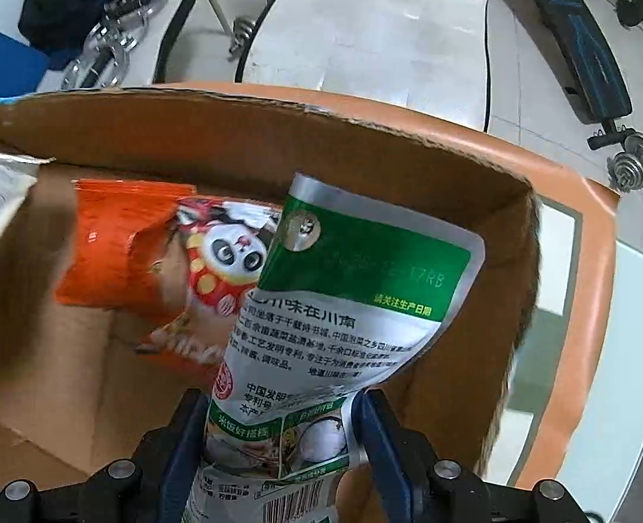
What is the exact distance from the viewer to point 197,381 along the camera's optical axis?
0.716 feet

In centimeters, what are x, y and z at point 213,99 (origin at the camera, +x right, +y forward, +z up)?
(-3.9, 12.5, 6.2)

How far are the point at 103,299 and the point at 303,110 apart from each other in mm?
162

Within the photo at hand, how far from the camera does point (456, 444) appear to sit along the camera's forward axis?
0.437 feet

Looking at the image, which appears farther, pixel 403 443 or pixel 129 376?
pixel 129 376

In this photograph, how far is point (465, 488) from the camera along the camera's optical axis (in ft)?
0.209

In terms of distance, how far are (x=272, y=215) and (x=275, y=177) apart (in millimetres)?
22

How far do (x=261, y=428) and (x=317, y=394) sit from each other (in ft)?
0.059

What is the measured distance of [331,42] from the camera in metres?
0.564

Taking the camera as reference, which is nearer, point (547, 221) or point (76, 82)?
point (547, 221)

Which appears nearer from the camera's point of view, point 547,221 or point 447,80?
point 547,221

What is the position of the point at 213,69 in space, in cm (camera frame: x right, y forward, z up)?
(-31.5, 100.5, 60.6)

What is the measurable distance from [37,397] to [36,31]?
811 mm

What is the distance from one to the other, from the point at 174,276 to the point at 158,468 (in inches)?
6.08

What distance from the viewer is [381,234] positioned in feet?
0.269

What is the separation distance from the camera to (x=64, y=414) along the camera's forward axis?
0.214 meters

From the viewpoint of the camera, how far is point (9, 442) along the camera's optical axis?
19.3cm

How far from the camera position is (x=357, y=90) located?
1.829ft

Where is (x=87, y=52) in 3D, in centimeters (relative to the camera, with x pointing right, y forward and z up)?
(-46.7, 56.9, 45.9)

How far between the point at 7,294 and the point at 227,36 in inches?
42.95

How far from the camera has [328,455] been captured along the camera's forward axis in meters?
0.100

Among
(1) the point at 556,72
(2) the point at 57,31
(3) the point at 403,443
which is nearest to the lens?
(3) the point at 403,443

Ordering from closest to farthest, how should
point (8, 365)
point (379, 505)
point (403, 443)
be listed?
point (403, 443) < point (379, 505) < point (8, 365)
